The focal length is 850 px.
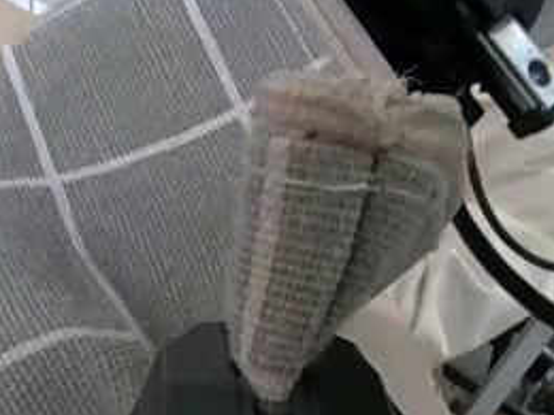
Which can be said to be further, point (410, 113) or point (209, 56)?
point (209, 56)

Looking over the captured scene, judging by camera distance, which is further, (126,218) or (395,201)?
(126,218)

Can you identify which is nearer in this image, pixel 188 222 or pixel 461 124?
pixel 461 124

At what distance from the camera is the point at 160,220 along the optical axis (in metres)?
0.137

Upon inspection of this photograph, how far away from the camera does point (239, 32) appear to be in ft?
0.533

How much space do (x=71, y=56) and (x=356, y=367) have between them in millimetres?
105

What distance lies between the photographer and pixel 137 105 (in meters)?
0.153

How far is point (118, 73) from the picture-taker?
0.158 m

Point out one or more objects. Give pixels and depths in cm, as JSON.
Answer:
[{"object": "pouch", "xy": [41, 262], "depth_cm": 12.9}]

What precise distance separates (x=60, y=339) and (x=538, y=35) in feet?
0.440

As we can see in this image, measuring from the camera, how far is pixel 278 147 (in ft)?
0.223

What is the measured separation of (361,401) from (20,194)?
0.289 feet

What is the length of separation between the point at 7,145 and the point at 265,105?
9.3 cm

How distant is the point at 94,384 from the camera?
0.106m

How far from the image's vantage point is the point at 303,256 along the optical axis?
2.80 inches

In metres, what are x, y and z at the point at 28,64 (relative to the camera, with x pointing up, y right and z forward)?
(0.027, -0.047, 0.160)

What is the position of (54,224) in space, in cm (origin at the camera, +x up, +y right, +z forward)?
(-0.3, -3.7, 13.7)

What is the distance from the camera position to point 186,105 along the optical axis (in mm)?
152
